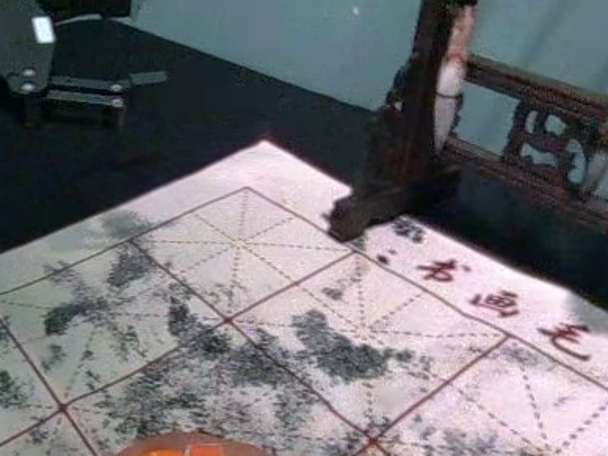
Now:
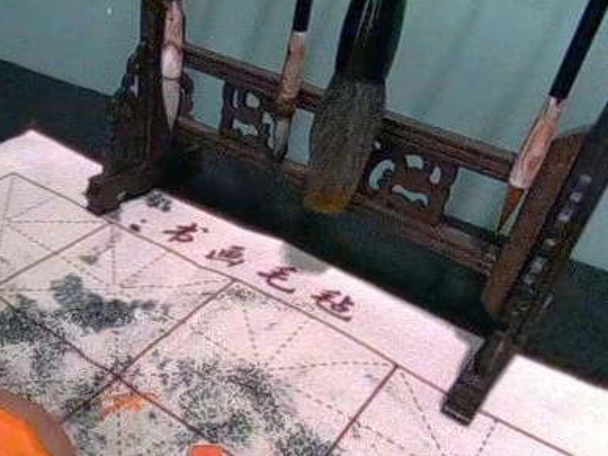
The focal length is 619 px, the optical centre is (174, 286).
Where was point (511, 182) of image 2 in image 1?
out of view
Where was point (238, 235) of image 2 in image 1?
[509, 279]
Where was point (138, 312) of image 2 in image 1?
[393, 363]
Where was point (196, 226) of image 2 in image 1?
[455, 263]
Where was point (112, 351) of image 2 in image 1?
[365, 409]
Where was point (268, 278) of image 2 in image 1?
[553, 337]
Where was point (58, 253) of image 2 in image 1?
[299, 283]
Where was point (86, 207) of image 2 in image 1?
[327, 232]
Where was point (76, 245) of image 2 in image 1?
[317, 275]
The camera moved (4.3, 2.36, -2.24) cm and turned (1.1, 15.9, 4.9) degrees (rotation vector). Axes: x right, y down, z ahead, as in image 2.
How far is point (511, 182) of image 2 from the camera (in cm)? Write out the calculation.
In image 1: out of view, so can't triangulate
Depth by eye ≈ 25.8 cm
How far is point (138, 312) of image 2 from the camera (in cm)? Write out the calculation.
In image 1: (393, 363)
Lens distortion: small
With the camera's turn undone = (393, 363) rotated by (-1.1, -15.9, -4.9) degrees = (219, 360)
Parallax in x = 219 − 138 = 81 px
Pixels from centre = 219 − 174 = 45 px
Depth = (focal length × move right − pixels from centre × move ahead) ÷ parallax = (619 × 4.3 − 45 × (-2.24)) ÷ 81 = (2661.7 − (-100.8)) ÷ 81 = 2762.5 ÷ 81 = 34.1 cm
